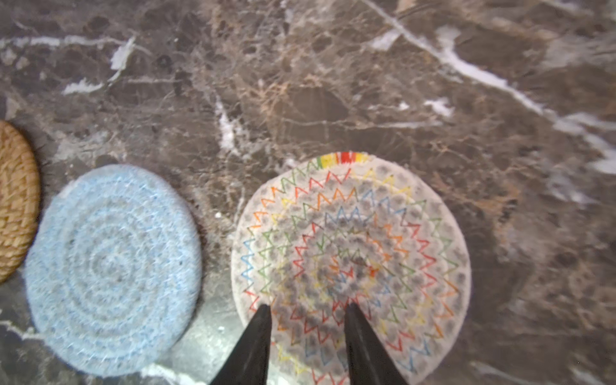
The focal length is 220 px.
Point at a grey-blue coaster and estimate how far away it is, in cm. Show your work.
Position in the image: (114, 257)
Endpoints: (75, 367), (155, 174)
Size in the image = √((155 − 75)² + (367 − 174)²) = 209 px
Real size ≈ 10.7 cm
Depth = focal length × real size ÷ size in the image = 220 × 10.7 ÷ 209 = 11.3 cm
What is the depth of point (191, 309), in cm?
11.1
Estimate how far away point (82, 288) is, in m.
0.119
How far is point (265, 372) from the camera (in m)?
0.082
